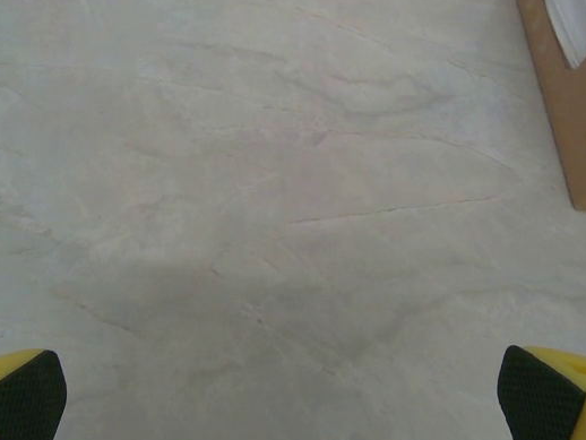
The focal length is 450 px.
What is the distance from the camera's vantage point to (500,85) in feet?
0.844

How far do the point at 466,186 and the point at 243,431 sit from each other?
5.89 inches

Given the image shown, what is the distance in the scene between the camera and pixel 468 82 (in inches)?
10.13

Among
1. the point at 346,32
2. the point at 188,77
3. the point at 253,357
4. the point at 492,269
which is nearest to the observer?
the point at 253,357

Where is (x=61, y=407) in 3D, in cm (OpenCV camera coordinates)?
(-4.9, 4.0, 9.2)

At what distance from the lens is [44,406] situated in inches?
3.36

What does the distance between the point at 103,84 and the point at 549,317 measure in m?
0.244

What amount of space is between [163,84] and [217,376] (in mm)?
159

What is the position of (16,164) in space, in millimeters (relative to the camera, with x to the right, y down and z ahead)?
(-133, -27, 206)

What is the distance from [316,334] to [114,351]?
77mm

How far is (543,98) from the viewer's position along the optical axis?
25.2 centimetres

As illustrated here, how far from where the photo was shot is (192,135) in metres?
0.223

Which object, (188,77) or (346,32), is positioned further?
(346,32)

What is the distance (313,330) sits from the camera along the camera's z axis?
0.579 feet

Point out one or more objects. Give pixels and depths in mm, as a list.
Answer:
- pale marbled table (260, 158): 218 mm

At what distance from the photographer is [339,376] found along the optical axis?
0.554 feet

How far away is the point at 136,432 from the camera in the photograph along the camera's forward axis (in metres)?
0.154

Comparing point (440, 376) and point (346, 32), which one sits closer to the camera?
point (440, 376)
